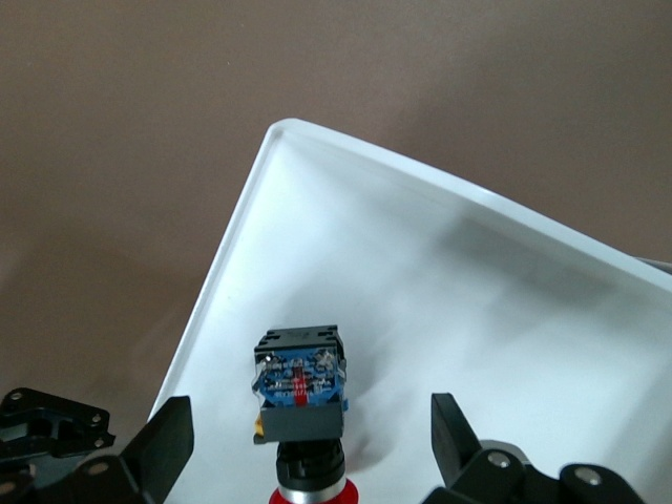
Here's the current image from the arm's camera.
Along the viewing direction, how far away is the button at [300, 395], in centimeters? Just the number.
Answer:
16.1
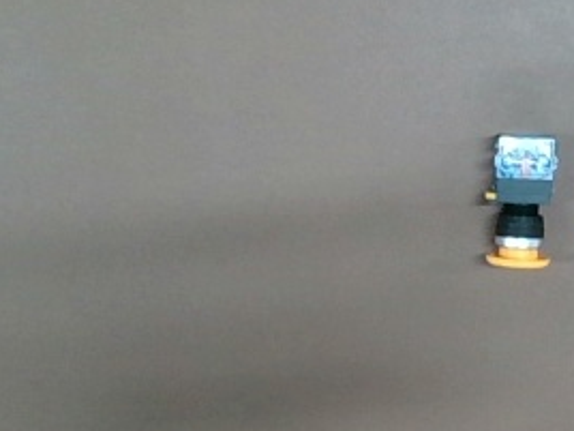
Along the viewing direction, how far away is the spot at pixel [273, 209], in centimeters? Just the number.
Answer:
52.9
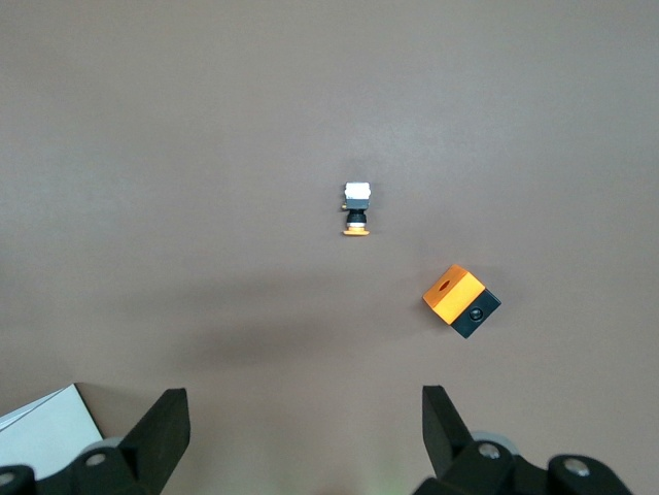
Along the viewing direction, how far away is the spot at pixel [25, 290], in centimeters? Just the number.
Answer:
63.9
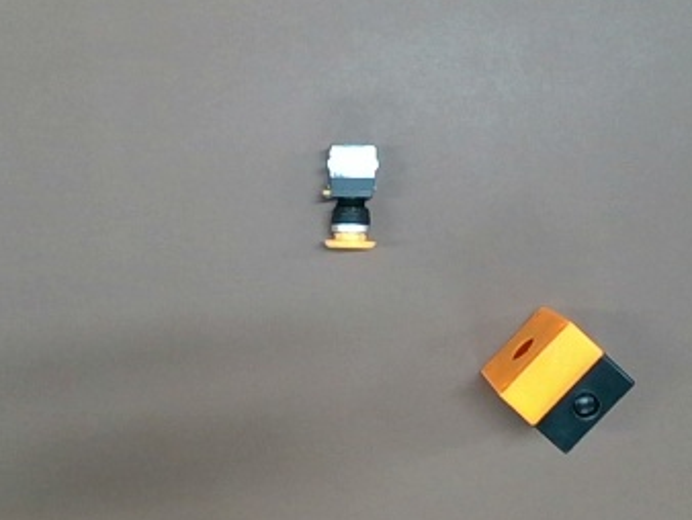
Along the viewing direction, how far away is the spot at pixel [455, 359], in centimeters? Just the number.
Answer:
62.9
